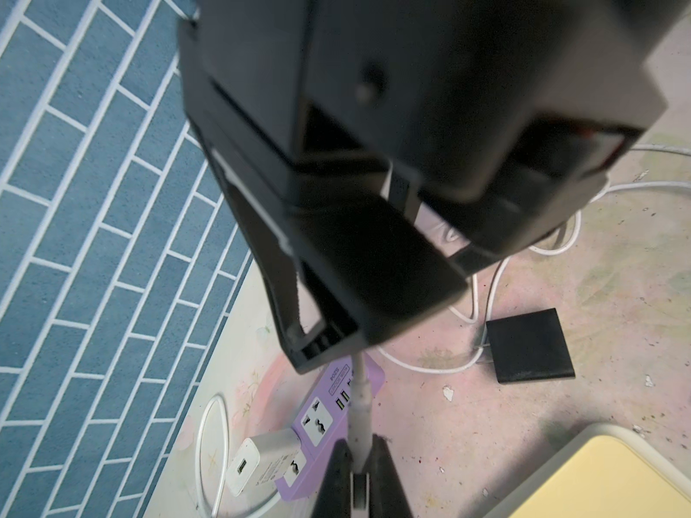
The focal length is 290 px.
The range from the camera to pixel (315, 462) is 28.1 cm.
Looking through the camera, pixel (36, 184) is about 34.6 cm away.
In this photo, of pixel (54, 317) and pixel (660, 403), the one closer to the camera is pixel (660, 403).
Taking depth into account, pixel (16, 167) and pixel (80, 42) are 14.6 cm apart.
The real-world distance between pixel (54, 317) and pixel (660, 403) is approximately 60.0 cm.
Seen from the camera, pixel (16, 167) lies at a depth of 33.4 cm.
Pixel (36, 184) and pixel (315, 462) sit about 41.7 cm from each other.
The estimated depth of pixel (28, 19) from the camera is 32.5 cm.
